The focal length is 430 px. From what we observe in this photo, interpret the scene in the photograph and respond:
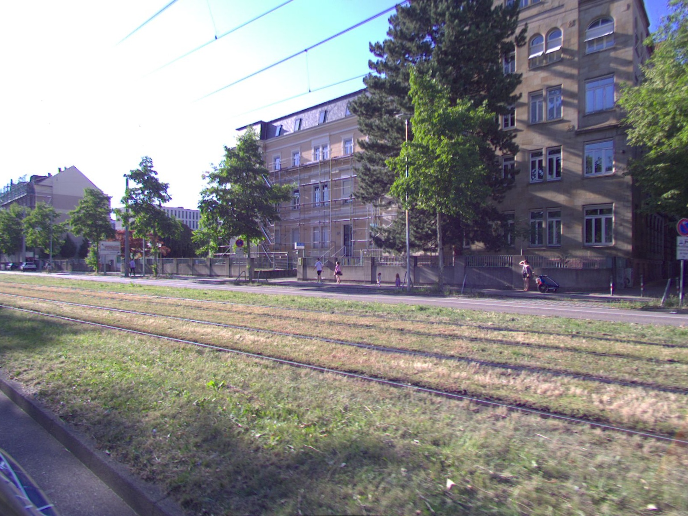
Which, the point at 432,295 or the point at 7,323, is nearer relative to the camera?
the point at 7,323

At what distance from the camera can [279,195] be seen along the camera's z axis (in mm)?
32612

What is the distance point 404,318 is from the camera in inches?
414

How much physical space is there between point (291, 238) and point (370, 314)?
37.7 m

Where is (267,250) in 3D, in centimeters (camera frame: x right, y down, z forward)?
(-872, -82, 4889)

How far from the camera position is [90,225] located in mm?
54639

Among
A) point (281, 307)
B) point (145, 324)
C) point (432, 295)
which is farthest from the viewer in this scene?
point (432, 295)

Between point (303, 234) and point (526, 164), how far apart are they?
79.6 ft

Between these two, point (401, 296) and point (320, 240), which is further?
point (320, 240)

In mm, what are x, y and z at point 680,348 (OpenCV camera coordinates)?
(5174, 1357, 6522)

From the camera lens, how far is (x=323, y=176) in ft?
146

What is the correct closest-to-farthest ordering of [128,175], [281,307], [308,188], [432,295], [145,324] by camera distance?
[145,324] < [281,307] < [432,295] < [128,175] < [308,188]

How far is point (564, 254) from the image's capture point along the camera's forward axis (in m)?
28.6

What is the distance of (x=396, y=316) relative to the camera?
35.6 ft

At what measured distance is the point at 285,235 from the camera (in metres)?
48.6

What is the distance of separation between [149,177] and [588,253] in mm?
37814

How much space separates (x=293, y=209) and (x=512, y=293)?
3102 cm

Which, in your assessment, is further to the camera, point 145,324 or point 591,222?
point 591,222

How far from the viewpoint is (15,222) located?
255 ft

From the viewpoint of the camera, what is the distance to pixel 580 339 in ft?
23.8

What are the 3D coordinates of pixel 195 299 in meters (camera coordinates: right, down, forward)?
(-5.57, 1.51, 16.20)

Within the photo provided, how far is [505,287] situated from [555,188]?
10.4 m

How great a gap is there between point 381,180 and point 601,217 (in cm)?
1436
